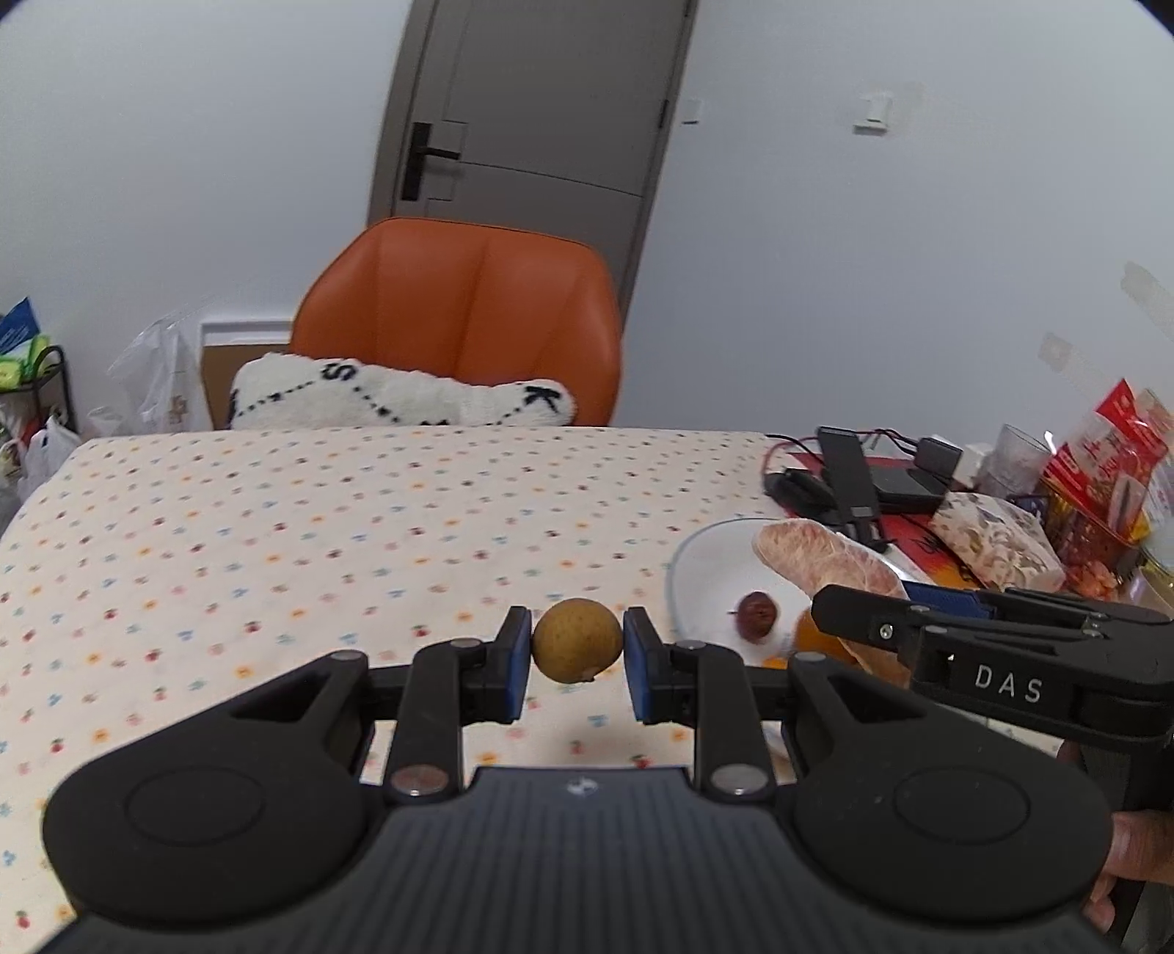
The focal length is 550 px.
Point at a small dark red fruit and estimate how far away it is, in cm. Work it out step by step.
Position in the image: (758, 615)
Opposite edges: (739, 633), (772, 599)
Span in pixels = √((772 − 739)² + (633 − 599)²) = 47 px
True span ≈ 2.7 cm
Depth = focal length × true span ÷ span in pixels = 550 × 2.7 ÷ 47 = 31.6 cm
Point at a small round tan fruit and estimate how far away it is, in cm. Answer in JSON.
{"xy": [578, 641], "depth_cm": 14.5}
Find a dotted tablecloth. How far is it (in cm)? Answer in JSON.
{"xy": [294, 529], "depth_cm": 30.9}
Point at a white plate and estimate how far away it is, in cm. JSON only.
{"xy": [705, 580], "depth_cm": 31.0}
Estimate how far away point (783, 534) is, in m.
0.218
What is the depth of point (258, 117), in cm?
105.1
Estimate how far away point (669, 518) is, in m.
0.413
